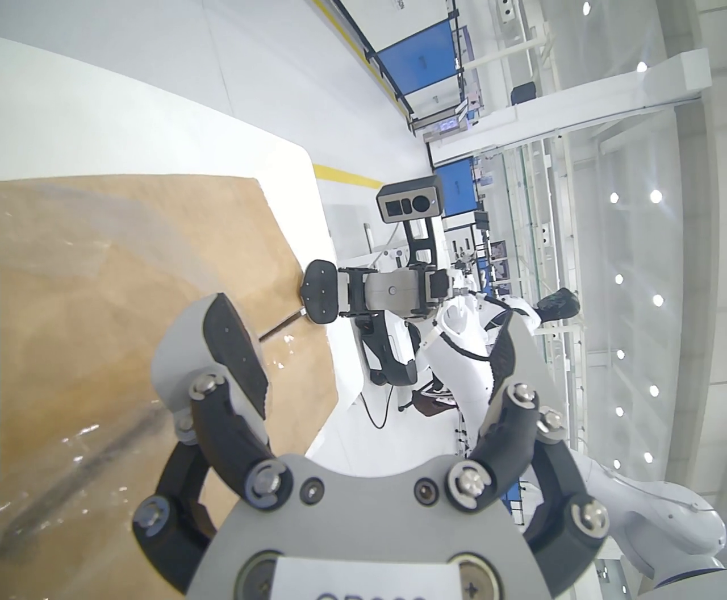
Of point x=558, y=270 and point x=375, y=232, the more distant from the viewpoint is point x=558, y=270.
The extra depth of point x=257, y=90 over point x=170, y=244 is 1.25 m.
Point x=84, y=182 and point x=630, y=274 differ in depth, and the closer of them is point x=84, y=182.
